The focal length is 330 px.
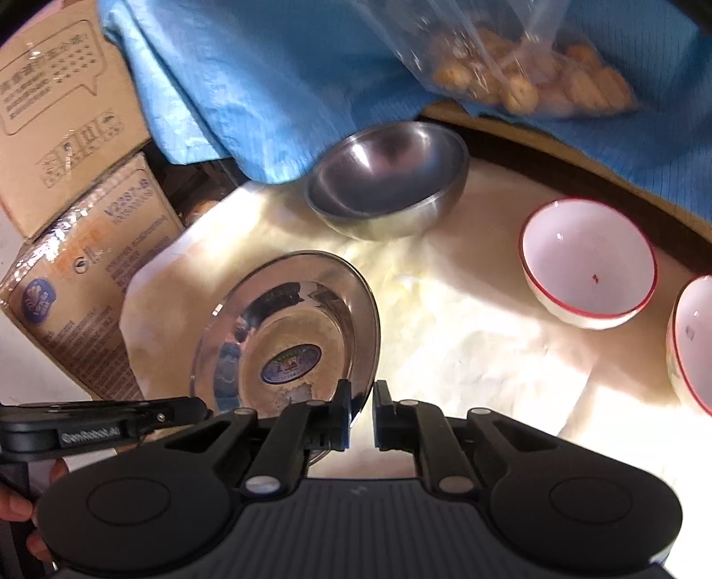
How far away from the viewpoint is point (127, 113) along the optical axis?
0.21m

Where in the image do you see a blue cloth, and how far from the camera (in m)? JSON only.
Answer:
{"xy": [276, 76], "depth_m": 0.228}

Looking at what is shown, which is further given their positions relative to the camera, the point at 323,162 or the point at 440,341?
the point at 323,162

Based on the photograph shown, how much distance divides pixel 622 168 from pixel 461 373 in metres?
0.16

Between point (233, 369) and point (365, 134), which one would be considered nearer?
point (233, 369)

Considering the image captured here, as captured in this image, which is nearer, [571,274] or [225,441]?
[225,441]

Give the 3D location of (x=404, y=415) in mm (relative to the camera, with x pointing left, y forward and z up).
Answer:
(-14, 98, -33)

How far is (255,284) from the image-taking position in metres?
0.21

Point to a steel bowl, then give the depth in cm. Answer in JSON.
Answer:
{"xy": [387, 178], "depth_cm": 25.3}

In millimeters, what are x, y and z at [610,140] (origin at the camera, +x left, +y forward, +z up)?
(-157, 142, 105)

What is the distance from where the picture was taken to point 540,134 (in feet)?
0.56

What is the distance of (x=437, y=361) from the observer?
193 millimetres

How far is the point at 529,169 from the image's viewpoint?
218mm

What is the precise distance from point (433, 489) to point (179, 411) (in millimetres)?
183

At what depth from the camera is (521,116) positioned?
6.73 inches

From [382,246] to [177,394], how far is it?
0.700ft

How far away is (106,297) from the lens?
0.26m

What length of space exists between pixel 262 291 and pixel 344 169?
0.13 meters

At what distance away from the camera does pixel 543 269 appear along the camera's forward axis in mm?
185

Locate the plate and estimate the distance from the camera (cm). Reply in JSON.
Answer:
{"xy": [285, 352], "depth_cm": 19.9}
